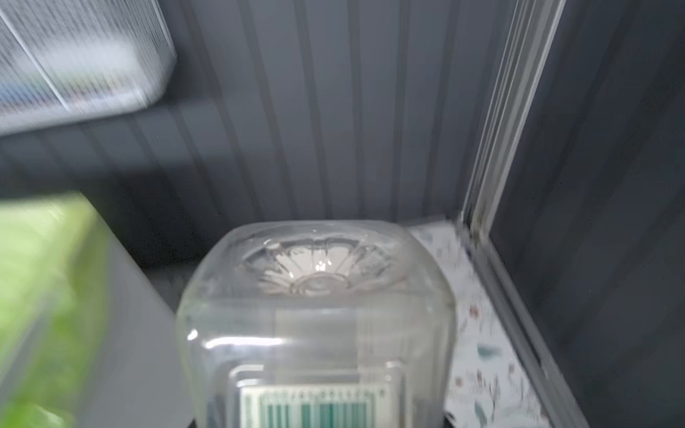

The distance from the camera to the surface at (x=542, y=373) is 19.1 inches.
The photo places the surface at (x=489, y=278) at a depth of 21.9 inches.
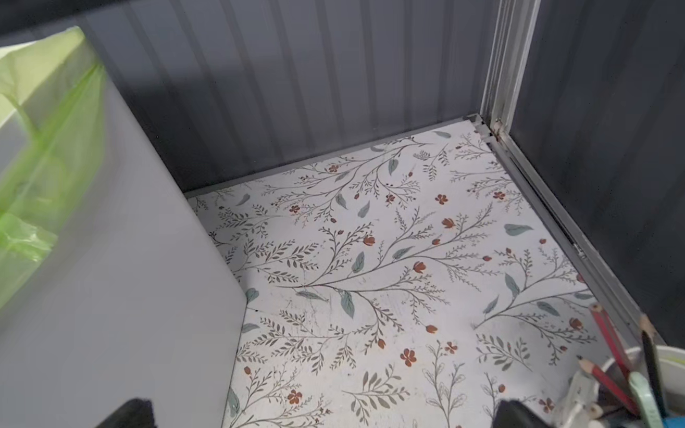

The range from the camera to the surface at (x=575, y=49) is 16.6 inches.
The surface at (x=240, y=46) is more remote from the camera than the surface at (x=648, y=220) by 3.4 inches.
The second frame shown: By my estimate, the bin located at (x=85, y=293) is 7.8 inches from the camera.
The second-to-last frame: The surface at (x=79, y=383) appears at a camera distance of 7.8 inches.
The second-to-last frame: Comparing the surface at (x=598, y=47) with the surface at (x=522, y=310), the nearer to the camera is the surface at (x=598, y=47).
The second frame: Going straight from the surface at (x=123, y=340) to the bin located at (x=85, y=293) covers 1.8 inches.
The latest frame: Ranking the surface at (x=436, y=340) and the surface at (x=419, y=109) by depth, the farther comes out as the surface at (x=419, y=109).
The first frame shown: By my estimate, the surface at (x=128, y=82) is 10.8 inches from the camera.
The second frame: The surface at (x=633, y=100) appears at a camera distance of 14.2 inches.
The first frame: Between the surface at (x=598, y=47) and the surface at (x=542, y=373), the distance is 14.8 inches.
